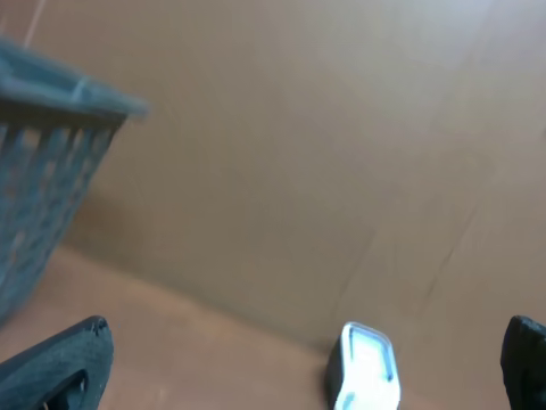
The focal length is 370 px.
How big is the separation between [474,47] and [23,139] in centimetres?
63.7

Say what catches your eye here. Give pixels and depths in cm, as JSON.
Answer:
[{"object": "grey plastic basket", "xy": [5, 194], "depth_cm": 27.1}]

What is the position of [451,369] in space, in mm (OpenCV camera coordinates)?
(332, 306, 659)

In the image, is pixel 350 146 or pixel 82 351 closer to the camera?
pixel 82 351

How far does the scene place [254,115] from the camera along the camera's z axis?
0.61 metres

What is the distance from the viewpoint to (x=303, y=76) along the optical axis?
59.9 cm

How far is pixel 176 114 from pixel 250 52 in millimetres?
155

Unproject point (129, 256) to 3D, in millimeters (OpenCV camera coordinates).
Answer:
(-241, 87, 643)

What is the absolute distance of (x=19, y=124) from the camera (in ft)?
0.77

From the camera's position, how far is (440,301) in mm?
643

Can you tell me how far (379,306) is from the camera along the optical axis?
645mm

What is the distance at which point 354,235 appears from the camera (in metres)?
0.63

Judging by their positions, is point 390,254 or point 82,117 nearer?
point 82,117

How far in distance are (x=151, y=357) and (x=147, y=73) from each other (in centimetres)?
42.4

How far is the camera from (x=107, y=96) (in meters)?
0.30

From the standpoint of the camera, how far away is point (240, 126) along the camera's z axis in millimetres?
612

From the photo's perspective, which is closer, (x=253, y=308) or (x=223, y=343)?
(x=223, y=343)

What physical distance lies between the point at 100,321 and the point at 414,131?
1.977ft
